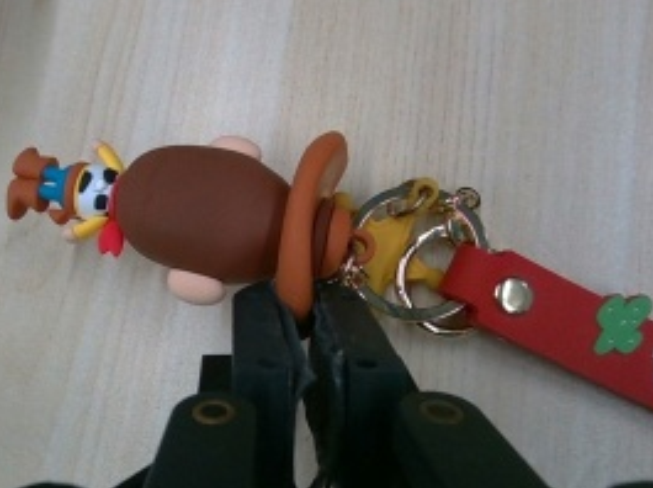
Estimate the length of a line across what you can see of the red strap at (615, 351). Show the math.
True span ≈ 1.8 cm
Edges: (601, 382), (642, 296)
Apparent span = sqrt((642 - 601)^2 + (382 - 296)^2) = 95 px
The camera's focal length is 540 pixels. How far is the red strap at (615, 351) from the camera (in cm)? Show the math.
Depth = focal length * true span / apparent span = 540 * 1.8 / 95 = 10.2 cm
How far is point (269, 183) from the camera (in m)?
0.085
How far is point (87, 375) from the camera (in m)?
0.126
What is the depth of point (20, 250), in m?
0.133
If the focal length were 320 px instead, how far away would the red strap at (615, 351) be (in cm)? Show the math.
Depth = focal length * true span / apparent span = 320 * 1.8 / 95 = 6.1 cm
